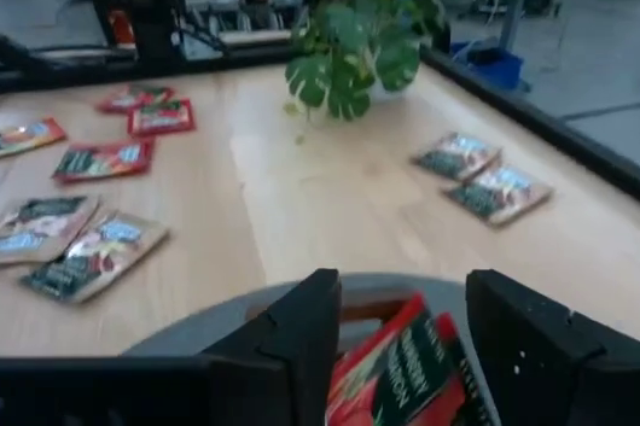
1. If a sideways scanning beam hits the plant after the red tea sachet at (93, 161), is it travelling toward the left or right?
right
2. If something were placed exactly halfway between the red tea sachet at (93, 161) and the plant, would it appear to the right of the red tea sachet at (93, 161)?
yes
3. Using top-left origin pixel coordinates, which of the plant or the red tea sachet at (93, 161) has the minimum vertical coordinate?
the plant
